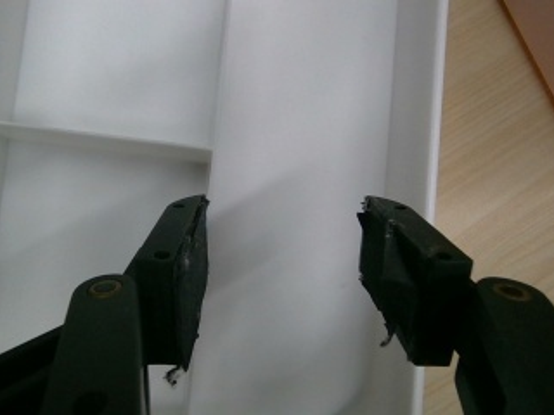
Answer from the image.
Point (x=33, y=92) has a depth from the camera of 141 mm.
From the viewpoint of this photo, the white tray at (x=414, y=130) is 156 mm away.
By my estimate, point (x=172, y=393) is 146 mm from the camera.
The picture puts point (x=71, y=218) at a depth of 142 mm.
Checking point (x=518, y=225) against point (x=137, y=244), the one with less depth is point (x=137, y=244).
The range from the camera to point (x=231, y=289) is 152 mm.
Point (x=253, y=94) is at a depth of 158 mm.
